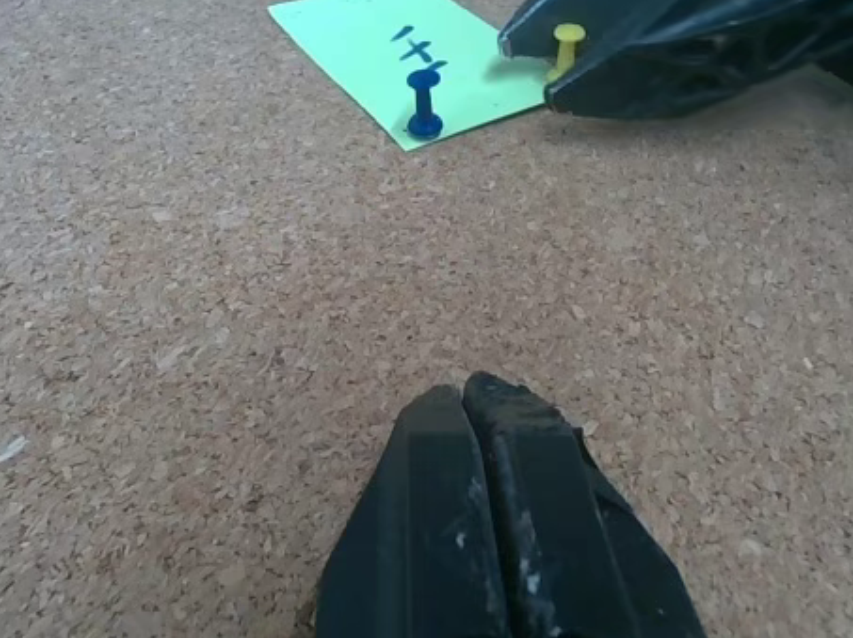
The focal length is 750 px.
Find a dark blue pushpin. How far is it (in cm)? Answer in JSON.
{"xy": [426, 125], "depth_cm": 15.8}
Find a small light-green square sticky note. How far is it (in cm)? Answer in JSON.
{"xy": [371, 34], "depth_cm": 19.1}
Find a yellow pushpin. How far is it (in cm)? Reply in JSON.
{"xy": [567, 34], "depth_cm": 16.8}
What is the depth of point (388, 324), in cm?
12.1
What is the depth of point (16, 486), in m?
0.098
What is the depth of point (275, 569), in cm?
9.2
